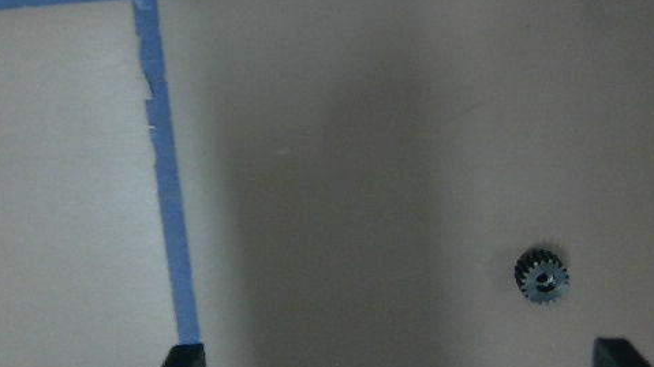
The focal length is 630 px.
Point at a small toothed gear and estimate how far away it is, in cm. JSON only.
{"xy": [541, 274], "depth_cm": 28.1}
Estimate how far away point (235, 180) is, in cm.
27.2
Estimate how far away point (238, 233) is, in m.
0.278
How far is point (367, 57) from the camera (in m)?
0.261
